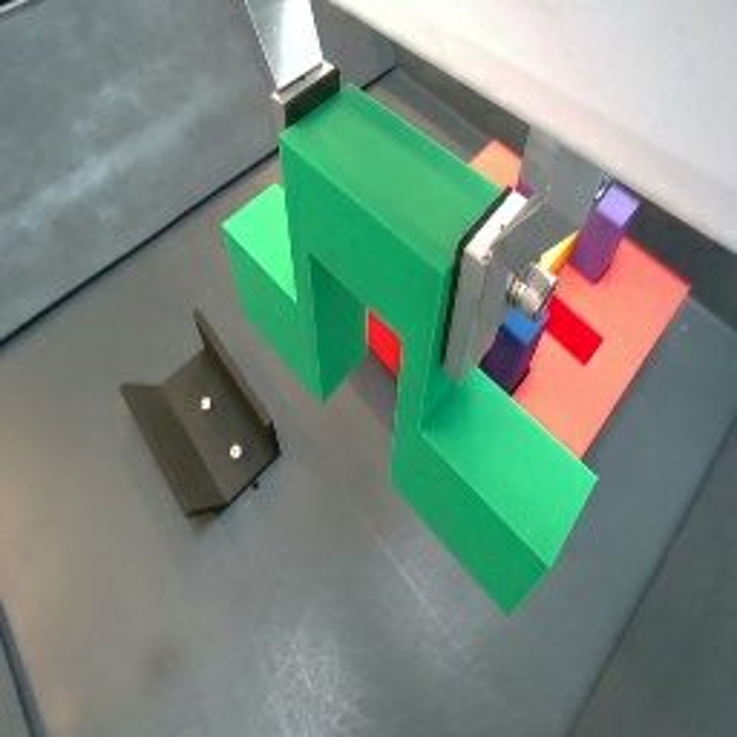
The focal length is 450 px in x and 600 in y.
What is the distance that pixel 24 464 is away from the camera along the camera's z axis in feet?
1.334

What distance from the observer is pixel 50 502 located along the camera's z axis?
1.286ft

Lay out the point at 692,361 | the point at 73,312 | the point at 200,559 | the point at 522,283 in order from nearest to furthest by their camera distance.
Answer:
1. the point at 522,283
2. the point at 200,559
3. the point at 692,361
4. the point at 73,312

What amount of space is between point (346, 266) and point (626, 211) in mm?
346

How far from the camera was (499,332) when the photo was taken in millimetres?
344

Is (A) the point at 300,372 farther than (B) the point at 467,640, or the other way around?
(B) the point at 467,640

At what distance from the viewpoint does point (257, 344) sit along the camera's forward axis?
46.1 centimetres

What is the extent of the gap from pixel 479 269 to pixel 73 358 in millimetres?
476

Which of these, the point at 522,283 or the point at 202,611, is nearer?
the point at 522,283

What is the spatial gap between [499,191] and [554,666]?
12.42 inches

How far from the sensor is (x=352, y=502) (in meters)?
0.390

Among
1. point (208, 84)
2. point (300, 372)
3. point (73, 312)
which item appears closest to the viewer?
point (300, 372)

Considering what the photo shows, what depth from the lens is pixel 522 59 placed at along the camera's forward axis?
6.8 cm

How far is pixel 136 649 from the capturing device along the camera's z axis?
1.125ft

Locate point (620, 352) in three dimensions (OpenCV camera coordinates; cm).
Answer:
(22.6, -1.0, 38.7)

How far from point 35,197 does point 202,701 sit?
1.350 feet

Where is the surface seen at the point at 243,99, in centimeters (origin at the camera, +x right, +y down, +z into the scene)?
(-14.6, -25.3, 55.9)

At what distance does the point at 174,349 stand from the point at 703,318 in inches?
21.81

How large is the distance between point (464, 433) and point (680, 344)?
42.4 cm

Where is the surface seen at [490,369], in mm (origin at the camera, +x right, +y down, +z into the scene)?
(108, 1, 372)

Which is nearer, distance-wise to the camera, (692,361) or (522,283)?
(522,283)

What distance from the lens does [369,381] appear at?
44.0 cm

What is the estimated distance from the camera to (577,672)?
1.095 ft
